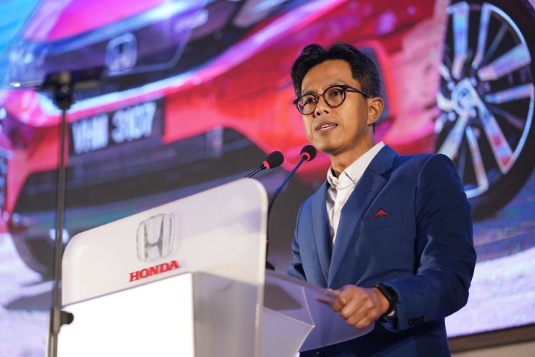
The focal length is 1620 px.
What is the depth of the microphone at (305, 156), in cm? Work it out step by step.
Edges: (311, 145), (266, 268)
True size parallel to the image plane ≈ 25.7 cm
Size in pixels = sqrt((311 - 266)^2 + (268 - 145)^2) = 131 px
Depth = focal length * true size / size in pixels = 1620 * 25.7 / 131 = 317.8 cm
